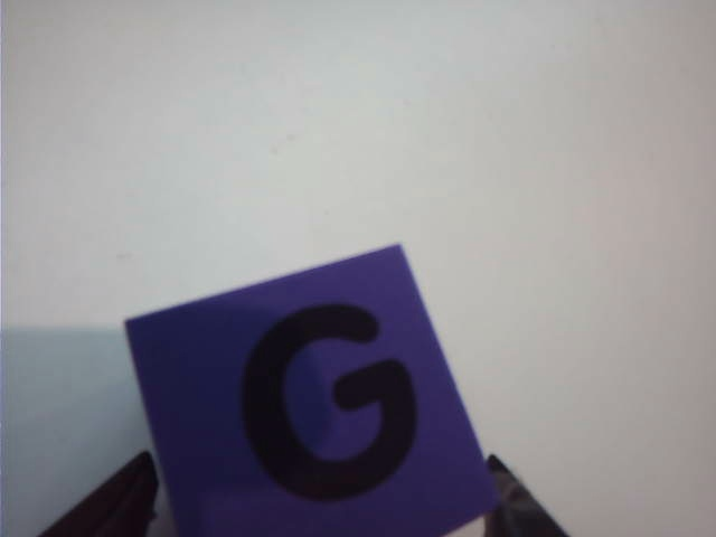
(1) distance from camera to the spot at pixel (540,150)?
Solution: That's 18.2cm.
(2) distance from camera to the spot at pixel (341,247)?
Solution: That's 15.0cm.
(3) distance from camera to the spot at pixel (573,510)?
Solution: That's 14.5cm.
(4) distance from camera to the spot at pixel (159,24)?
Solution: That's 15.7cm.
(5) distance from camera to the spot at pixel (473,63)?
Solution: That's 18.6cm.
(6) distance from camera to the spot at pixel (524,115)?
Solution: That's 18.5cm.
